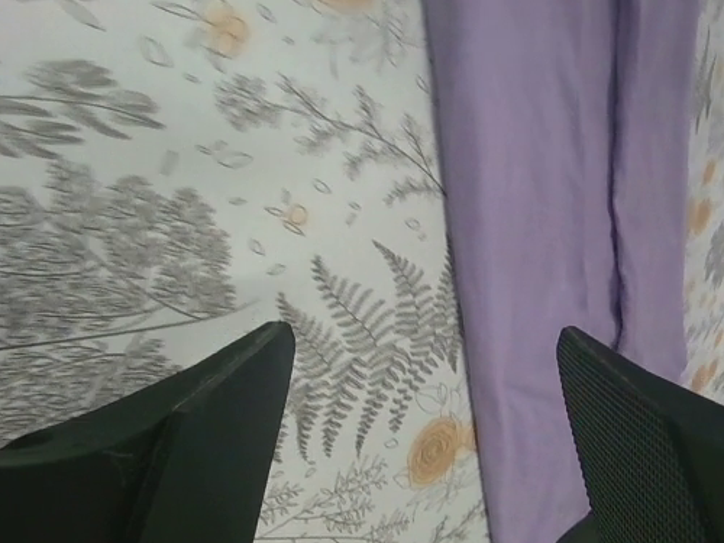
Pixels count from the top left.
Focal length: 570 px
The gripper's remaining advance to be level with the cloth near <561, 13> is 20 cm.
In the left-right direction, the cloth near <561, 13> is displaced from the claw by 7 cm to the right.
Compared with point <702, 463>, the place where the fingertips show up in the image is higher.
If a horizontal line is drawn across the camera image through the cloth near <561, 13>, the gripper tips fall below it.
